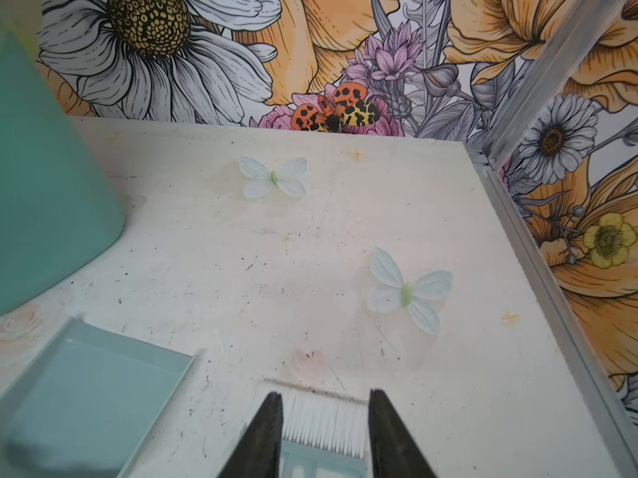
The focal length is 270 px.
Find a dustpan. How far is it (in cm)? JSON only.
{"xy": [71, 420], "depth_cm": 22.5}
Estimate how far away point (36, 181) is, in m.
0.22
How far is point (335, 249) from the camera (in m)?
0.34
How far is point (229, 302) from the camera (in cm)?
29.1
